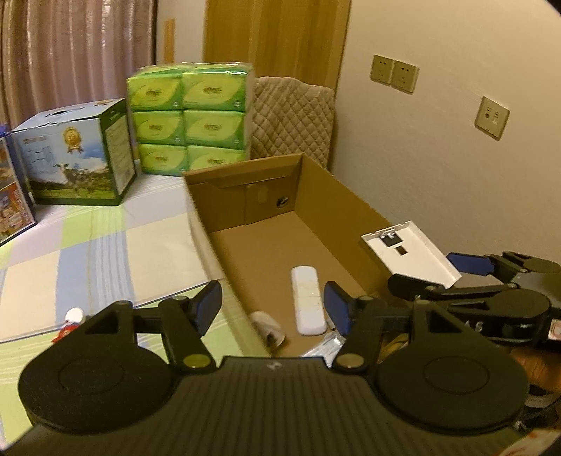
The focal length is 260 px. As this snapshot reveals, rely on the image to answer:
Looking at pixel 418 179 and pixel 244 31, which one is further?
pixel 418 179

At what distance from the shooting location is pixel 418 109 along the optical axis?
2.080 ft

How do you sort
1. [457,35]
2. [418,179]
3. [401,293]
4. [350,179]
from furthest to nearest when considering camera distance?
[350,179]
[418,179]
[457,35]
[401,293]

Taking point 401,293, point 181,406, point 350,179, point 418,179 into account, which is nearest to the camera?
point 181,406

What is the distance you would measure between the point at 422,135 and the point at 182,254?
70.4cm

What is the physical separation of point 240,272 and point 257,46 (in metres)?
0.612

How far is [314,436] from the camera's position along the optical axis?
1.45 inches

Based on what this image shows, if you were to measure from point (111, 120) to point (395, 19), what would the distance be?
2.691 feet

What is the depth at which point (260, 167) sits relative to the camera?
41.6 centimetres

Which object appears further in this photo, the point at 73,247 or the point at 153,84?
the point at 153,84

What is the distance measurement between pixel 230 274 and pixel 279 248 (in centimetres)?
10.0

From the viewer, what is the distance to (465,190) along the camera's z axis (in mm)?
582

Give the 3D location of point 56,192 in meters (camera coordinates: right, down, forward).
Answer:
(-0.489, -0.068, 0.437)

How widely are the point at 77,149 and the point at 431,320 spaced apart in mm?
562

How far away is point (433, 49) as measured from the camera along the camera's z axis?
20.03 inches

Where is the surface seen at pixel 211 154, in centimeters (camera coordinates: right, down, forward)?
(-13.5, -14.7, 54.0)

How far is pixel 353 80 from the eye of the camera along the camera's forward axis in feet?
2.589

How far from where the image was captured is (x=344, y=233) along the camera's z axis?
0.403 m

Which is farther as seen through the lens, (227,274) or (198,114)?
(198,114)

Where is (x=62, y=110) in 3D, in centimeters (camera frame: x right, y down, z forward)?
(-46.0, -24.3, 38.9)

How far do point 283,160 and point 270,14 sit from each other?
496mm

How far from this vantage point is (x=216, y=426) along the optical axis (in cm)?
3.9

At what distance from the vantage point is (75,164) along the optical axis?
0.405 meters
